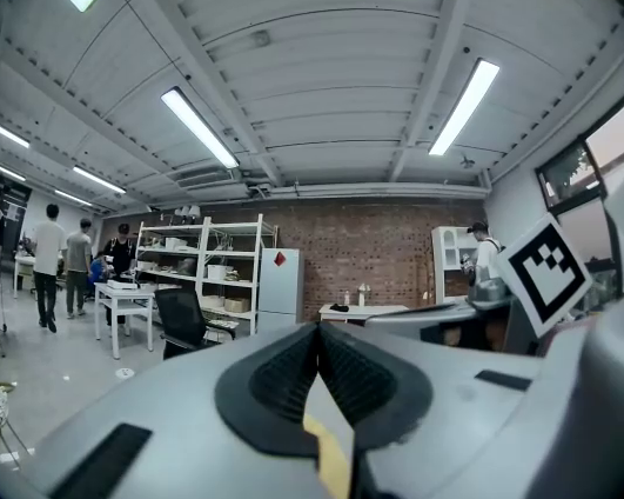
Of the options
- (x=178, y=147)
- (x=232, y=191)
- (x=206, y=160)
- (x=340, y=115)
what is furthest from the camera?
(x=232, y=191)

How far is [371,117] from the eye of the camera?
1.627m

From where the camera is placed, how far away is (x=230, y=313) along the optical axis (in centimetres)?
221.8

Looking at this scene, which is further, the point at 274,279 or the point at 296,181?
the point at 296,181

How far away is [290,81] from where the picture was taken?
4.089 ft

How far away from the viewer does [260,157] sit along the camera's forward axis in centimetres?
209.9

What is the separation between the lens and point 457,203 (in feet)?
8.363

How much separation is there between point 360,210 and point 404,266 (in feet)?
3.792

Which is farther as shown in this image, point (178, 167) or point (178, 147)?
point (178, 167)

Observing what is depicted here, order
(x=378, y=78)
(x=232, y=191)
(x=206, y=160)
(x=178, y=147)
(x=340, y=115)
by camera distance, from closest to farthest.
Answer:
(x=378, y=78), (x=340, y=115), (x=178, y=147), (x=206, y=160), (x=232, y=191)

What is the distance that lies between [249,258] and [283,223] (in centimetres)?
83.1

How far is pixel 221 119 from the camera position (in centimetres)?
165.2

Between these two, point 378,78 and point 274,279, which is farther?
point 274,279

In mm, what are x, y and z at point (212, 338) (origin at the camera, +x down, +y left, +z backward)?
(1295, 1418, -2235)

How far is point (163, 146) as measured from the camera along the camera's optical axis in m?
1.958

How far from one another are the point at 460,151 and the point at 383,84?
64.35 inches

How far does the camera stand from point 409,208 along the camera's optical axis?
2.694 m

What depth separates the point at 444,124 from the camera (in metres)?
1.207

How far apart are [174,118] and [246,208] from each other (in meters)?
1.925

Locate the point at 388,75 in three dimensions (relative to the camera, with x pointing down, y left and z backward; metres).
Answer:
(-1.551, -0.701, -1.100)

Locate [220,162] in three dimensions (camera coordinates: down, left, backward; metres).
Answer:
(-1.386, 1.498, -2.491)

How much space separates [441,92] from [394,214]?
1.868 meters

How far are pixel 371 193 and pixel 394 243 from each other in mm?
862
